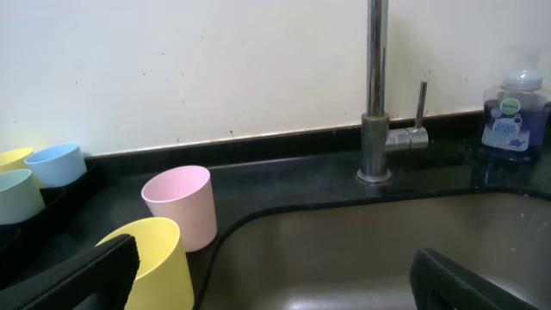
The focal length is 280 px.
* **the steel sink seen at [362, 259] depth (from camera):** 12.0 in.
* **spatial distance the pink cup seen at [179, 205] to the faucet seen at [374, 96]:** 11.0 in.
* **distant one of the faucet seen at [374, 96], the pink cup seen at [179, 205]:** The faucet.
* **depth of the purple soap bottle seen at [516, 113]:** 15.3 in.
* **which nearer the surface at [522, 102] or the surface at [99, 45]:** The surface at [522, 102].
